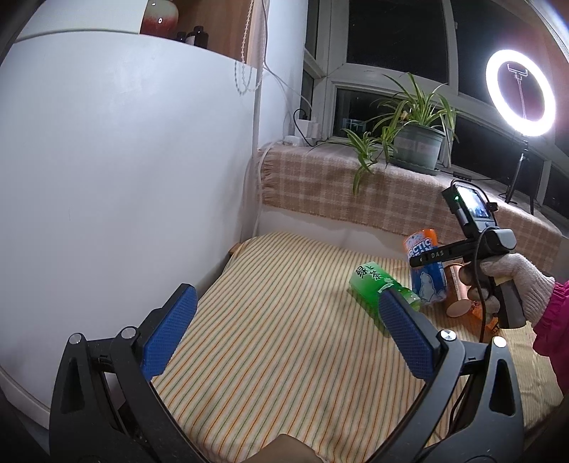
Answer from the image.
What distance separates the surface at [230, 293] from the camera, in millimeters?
338
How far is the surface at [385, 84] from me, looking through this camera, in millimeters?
876
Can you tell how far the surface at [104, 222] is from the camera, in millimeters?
192
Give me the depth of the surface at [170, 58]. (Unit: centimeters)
20.1
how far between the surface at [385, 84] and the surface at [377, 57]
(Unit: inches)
6.8
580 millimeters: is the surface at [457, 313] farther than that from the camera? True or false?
False
